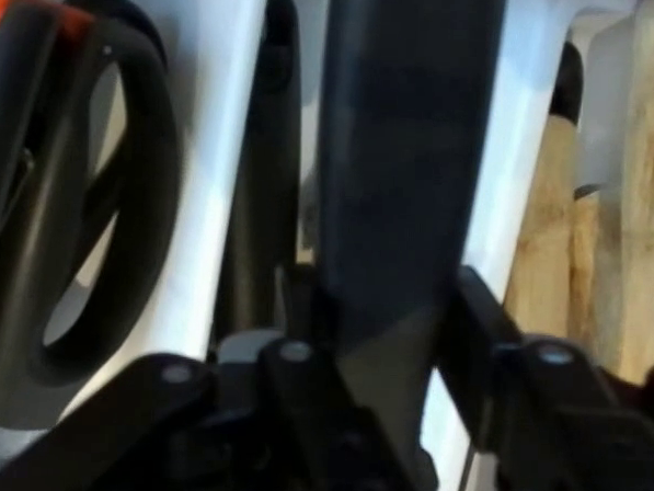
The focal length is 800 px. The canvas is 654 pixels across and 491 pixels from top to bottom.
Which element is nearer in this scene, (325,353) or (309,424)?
(309,424)

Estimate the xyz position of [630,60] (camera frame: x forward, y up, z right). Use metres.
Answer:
(0.251, 0.055, 0.089)

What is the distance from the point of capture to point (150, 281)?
0.211 m

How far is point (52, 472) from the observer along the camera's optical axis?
94mm

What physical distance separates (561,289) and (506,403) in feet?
0.466

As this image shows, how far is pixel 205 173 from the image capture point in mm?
197

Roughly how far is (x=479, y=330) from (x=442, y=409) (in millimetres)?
118

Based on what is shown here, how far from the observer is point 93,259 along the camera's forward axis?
0.227m

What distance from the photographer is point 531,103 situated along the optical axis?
0.778 ft

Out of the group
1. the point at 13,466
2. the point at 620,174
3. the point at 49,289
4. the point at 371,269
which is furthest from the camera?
the point at 620,174

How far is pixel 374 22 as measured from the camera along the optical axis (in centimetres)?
13.8

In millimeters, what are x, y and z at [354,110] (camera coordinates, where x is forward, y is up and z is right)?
(144, 24, 5)

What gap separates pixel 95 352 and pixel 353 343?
0.082 m

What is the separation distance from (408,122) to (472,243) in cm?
10.7

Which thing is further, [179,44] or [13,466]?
[179,44]

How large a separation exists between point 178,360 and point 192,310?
0.088m

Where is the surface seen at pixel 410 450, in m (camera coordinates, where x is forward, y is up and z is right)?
(0.177, -0.044, 0.017)

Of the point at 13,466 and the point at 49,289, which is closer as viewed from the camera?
the point at 13,466

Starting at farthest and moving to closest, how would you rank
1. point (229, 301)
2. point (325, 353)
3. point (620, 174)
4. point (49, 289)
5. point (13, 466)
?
point (620, 174) → point (229, 301) → point (49, 289) → point (325, 353) → point (13, 466)

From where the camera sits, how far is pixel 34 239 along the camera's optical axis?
171mm

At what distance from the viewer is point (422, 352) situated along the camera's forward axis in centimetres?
16.7

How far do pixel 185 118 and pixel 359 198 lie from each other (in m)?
0.066

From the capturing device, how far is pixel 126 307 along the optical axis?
0.696ft
